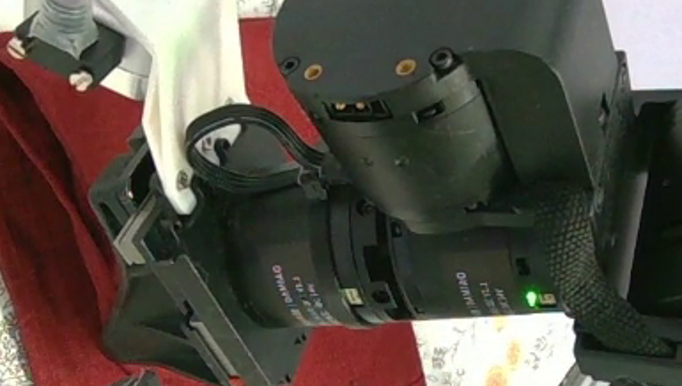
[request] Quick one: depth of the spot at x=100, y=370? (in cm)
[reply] 34.7
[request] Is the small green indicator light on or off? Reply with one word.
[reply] On
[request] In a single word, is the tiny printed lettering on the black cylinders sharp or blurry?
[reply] Blurry
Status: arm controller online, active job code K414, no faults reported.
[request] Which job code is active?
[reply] K414
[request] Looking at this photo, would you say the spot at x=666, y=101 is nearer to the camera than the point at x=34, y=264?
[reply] Yes
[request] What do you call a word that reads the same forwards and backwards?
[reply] A palindrome
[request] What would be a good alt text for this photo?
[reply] Black robotic parts with cylindrical motors and a looped cable sit above a red cloth and a patterned surface.
